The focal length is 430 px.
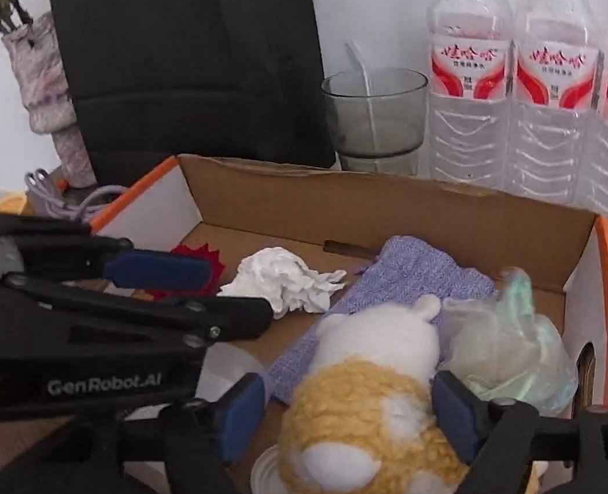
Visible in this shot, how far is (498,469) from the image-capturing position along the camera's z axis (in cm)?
6.1

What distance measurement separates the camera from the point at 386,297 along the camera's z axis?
25.4 cm

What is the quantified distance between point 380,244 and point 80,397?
0.797 ft

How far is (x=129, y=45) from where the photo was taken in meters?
0.324

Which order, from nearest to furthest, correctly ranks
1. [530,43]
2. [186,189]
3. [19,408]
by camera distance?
[19,408] → [530,43] → [186,189]

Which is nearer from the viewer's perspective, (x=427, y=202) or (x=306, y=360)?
(x=306, y=360)

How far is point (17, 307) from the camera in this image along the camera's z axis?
0.331 feet

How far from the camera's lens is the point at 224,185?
344 millimetres

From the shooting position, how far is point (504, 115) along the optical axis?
0.273m

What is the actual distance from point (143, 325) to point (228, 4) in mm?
228

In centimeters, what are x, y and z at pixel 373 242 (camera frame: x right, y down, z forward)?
(5.0, -0.4, 30.7)

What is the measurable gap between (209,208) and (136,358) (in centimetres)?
27.8

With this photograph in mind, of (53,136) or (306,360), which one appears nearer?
(306,360)

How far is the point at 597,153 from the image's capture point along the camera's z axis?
0.248 m

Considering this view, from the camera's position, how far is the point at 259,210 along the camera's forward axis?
1.122 feet

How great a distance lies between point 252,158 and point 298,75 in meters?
0.086

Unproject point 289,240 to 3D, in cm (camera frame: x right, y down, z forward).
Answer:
(-1.2, -0.5, 34.5)

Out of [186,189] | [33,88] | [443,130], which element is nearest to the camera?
[443,130]

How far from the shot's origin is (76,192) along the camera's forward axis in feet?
1.697

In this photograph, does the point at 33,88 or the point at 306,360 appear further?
the point at 33,88

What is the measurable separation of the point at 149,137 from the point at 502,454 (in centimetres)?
39.0

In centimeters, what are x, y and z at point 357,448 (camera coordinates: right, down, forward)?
(1.6, 6.4, 12.6)

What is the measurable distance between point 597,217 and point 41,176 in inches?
23.60
